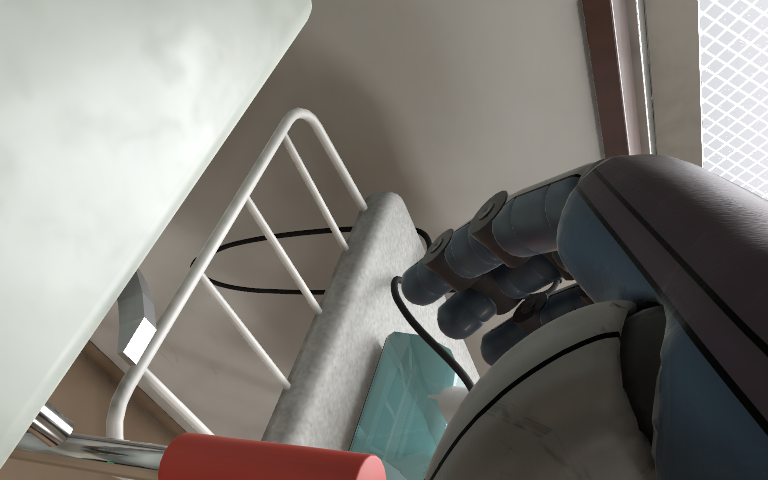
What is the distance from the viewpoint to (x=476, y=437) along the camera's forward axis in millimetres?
82

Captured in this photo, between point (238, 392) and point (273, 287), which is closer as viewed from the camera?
point (273, 287)

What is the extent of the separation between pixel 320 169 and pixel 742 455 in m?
0.695

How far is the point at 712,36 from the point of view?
66.4 centimetres

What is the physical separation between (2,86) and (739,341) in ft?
0.789

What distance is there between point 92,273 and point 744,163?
742 millimetres

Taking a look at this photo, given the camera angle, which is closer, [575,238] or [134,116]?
[575,238]

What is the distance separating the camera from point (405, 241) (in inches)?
23.95

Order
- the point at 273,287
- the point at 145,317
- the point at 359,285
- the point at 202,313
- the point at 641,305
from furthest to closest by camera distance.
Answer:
the point at 202,313 > the point at 273,287 > the point at 359,285 > the point at 145,317 > the point at 641,305

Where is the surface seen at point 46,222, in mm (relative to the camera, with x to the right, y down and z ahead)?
(-123, -6, 239)

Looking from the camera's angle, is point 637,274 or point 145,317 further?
point 145,317

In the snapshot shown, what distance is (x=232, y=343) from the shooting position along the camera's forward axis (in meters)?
1.109

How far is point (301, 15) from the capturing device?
401 millimetres

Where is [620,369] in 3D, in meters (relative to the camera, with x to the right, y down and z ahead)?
(0.026, 0.014, 0.073)

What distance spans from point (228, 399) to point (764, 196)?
98.7cm

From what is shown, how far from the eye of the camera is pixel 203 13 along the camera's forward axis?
320 millimetres

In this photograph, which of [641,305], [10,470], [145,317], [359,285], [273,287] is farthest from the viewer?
[10,470]

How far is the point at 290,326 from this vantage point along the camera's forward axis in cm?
101.2

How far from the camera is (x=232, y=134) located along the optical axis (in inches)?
28.91

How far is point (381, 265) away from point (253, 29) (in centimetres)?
25.5

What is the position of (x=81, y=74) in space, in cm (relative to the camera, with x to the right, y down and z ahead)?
(-11.8, -6.4, 25.4)

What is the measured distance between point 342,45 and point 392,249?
0.643ft

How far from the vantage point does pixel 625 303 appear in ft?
0.262
